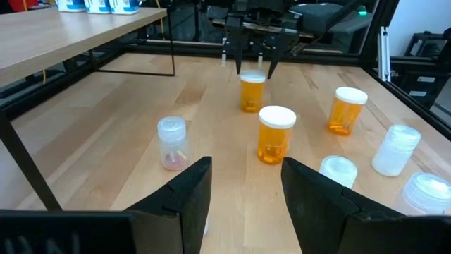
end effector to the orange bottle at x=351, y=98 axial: 23.4 cm
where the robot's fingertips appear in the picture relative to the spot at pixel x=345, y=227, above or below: above
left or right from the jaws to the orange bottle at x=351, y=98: right
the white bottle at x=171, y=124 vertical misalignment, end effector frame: 3.0 cm down
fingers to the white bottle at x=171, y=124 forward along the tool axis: 15.4 cm
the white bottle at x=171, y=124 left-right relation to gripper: left
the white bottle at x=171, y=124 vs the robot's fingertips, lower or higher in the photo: higher
